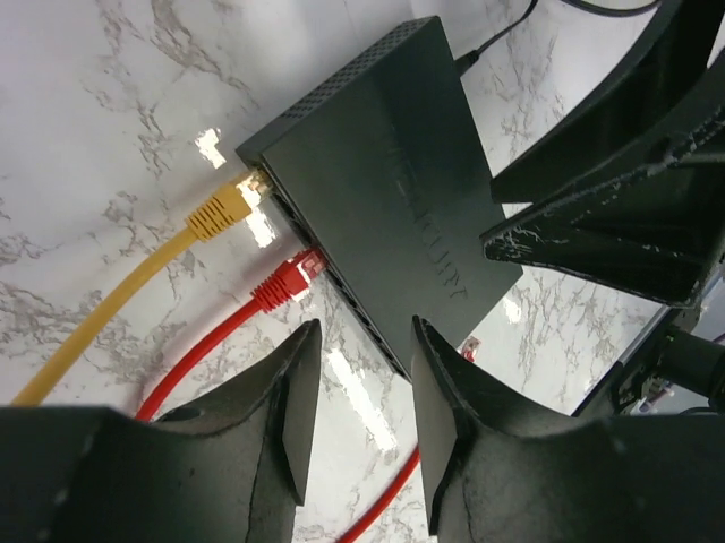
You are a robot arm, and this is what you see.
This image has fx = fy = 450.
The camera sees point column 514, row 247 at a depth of 18.7 cm.
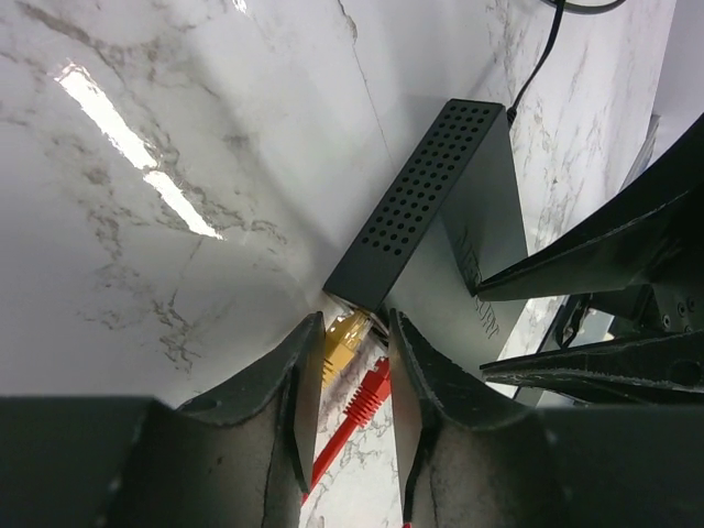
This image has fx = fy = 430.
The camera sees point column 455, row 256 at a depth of 17.9 cm.
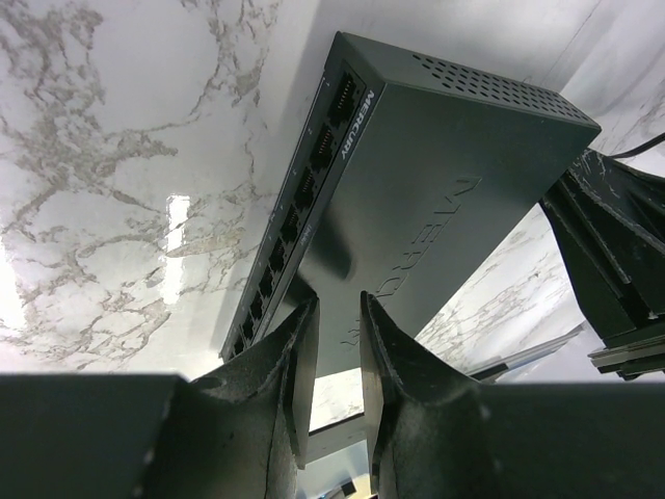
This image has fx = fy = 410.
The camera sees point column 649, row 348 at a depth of 15.9 cm.
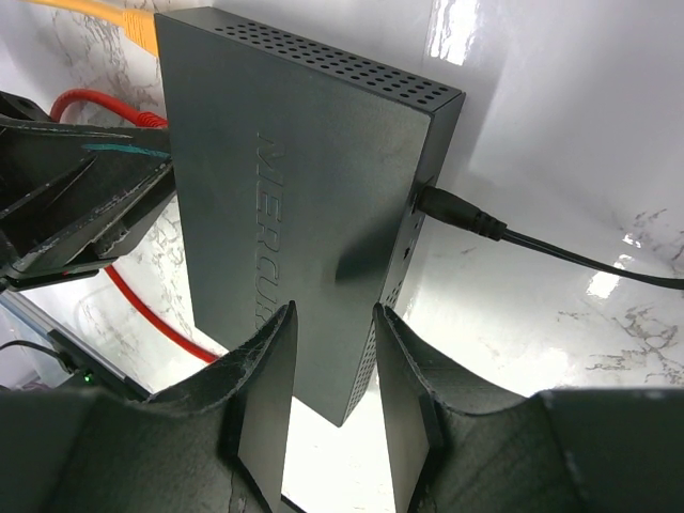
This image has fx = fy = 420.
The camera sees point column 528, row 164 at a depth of 11.9 cm.
